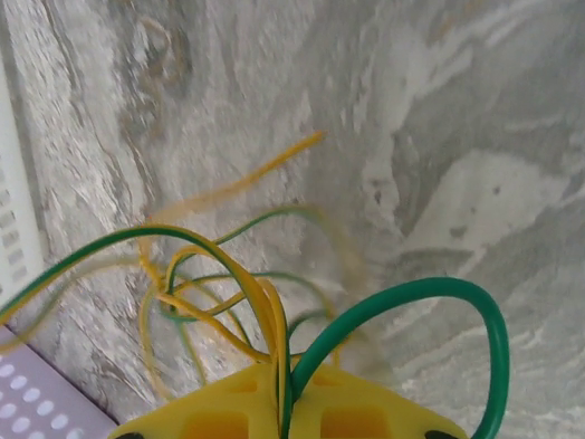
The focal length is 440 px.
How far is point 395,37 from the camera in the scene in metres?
0.091

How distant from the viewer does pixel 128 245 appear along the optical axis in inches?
7.07

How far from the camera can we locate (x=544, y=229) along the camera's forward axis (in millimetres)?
91

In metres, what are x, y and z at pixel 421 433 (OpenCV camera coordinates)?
(0.019, 0.031, 0.063)

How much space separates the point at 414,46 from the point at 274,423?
0.076 meters

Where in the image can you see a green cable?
[456,292]

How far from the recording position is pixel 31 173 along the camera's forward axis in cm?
19.6

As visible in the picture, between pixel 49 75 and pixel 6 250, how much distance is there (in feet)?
0.271

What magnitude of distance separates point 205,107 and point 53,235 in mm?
136

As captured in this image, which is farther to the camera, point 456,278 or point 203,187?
point 203,187

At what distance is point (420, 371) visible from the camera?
0.123 metres

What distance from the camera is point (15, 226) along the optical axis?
0.192 meters

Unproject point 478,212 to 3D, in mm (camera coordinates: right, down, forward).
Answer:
(41, -1, 96)

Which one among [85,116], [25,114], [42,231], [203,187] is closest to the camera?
[203,187]

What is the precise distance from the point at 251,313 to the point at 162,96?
7.9cm

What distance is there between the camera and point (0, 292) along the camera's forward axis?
0.639ft

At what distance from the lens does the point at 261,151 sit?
122 millimetres

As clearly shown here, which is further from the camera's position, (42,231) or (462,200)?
(42,231)
